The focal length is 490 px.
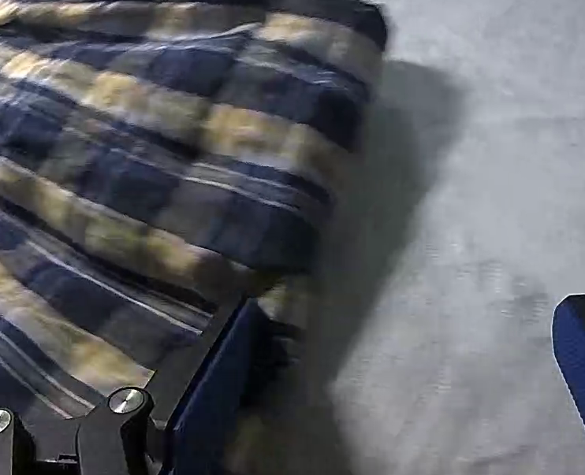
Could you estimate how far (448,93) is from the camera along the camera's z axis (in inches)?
6.78

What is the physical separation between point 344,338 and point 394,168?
0.061 metres

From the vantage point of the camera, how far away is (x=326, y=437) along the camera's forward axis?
0.382 ft

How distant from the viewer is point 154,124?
0.478 ft

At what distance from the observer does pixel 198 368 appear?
0.090 m

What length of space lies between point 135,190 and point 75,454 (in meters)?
0.083

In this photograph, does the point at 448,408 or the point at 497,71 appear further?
the point at 497,71

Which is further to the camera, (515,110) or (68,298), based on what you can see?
(515,110)

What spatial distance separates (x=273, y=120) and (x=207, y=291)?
52mm

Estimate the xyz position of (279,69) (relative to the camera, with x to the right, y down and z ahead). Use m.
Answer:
(-0.005, -0.052, 0.146)

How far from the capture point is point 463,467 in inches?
4.17

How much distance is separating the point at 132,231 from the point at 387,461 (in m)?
0.090

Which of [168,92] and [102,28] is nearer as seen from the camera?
[168,92]

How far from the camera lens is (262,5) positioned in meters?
0.158

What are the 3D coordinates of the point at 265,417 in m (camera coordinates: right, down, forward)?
(-0.009, 0.047, 0.122)

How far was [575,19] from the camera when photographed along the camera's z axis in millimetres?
186

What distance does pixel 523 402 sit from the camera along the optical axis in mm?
111

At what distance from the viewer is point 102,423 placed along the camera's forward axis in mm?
75

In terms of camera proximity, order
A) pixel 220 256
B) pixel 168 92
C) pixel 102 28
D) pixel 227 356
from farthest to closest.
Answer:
pixel 102 28 → pixel 168 92 → pixel 220 256 → pixel 227 356

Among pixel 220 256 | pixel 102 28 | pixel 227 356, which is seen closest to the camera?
pixel 227 356

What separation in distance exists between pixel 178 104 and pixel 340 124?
52 mm

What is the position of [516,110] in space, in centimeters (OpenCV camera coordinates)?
(8.2, -4.7, 16.2)

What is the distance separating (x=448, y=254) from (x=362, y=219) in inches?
1.12
